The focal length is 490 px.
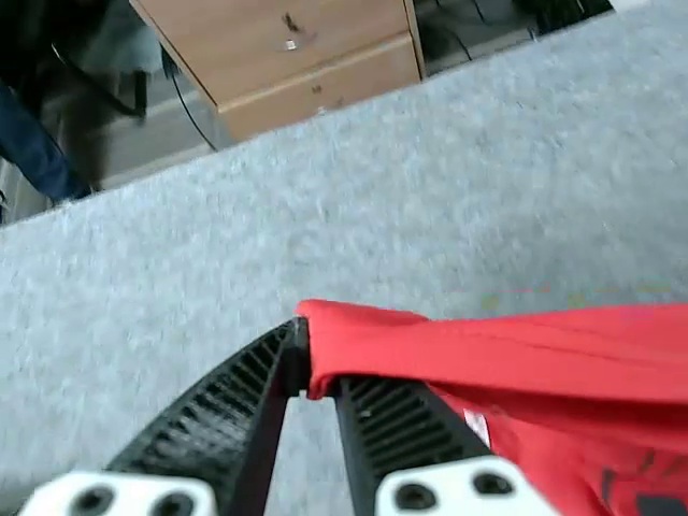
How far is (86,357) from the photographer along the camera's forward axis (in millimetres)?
414

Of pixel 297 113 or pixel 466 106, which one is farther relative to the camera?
pixel 297 113

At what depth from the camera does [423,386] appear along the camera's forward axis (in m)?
0.104

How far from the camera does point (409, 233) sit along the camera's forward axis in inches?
13.15

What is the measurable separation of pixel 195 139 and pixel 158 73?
1.308 ft

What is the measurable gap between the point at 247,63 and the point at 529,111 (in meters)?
0.904

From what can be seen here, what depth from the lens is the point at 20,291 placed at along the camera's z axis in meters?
0.476

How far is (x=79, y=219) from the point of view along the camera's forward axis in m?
0.485

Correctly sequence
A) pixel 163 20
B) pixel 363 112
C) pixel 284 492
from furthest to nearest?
pixel 163 20 → pixel 363 112 → pixel 284 492

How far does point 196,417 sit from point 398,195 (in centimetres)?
27.7

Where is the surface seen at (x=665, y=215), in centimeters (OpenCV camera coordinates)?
(18.7, -2.1, 27.3)

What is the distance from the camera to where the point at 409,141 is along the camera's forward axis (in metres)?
0.364

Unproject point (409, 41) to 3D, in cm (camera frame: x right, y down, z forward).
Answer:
(17.3, -46.7, 107.8)

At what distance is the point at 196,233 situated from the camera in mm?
419

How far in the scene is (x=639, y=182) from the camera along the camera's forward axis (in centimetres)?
28.7

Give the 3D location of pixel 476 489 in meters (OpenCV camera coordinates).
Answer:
(0.023, 0.036, 0.076)

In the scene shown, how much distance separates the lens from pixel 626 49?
0.324 metres

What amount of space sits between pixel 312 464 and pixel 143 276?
22.4 cm

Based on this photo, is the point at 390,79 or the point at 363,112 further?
the point at 390,79

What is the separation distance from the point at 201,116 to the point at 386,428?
5.298 feet

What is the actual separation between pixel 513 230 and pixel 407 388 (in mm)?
228

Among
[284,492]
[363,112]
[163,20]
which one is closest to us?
[284,492]
